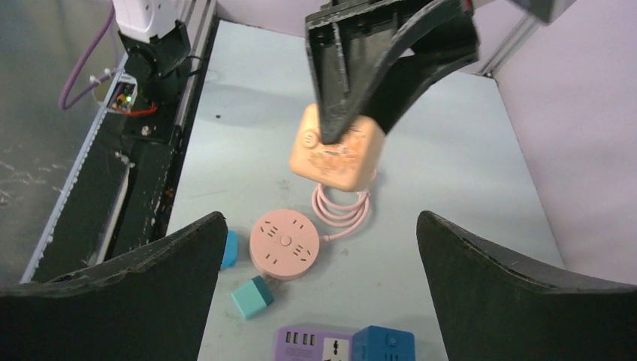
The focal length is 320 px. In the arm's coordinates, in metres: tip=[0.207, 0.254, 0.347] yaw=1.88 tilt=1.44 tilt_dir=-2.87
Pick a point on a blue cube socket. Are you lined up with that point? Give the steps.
Blue cube socket: at (381, 344)
Going straight down, the gripper lands at: (259, 323)
Gap right in the image ≈ 0.135 m
Gap up in the image ≈ -0.030 m
Image right, in the arm's axes = (cos(yaw), sin(yaw)) = (cos(1.88), sin(1.88)) = (-0.304, 0.953)
Image up, in the arm's axes = (-sin(yaw), cos(yaw)) = (-0.953, -0.304)
Move = gap right · image right + gap up · image up = 0.135 · (-0.304, 0.953) + (-0.030) · (-0.953, -0.304) = (-0.012, 0.138) m
Goal = tip + move = (0.207, 0.254) + (-0.012, 0.138) = (0.195, 0.392) m
Distance to move = √((-0.012)² + 0.138²) = 0.139 m
Lined up (within 0.02 m)? 0.139 ≥ 0.02, so no
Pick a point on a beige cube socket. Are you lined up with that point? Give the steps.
Beige cube socket: at (339, 165)
Going straight down, the gripper lands at: (259, 323)
Gap right in the image ≈ 0.027 m
Gap up in the image ≈ 0.069 m
Image right, in the arm's axes = (cos(yaw), sin(yaw)) = (cos(1.88), sin(1.88)) = (-0.304, 0.953)
Image up, in the arm's axes = (-sin(yaw), cos(yaw)) = (-0.953, -0.304)
Move = gap right · image right + gap up · image up = 0.027 · (-0.304, 0.953) + 0.069 · (-0.953, -0.304) = (-0.074, 0.005) m
Goal = tip + move = (0.207, 0.254) + (-0.074, 0.005) = (0.133, 0.259) m
Distance to move = √((-0.074)² + 0.005²) = 0.074 m
Lined up (within 0.02 m)? 0.074 ≥ 0.02, so no
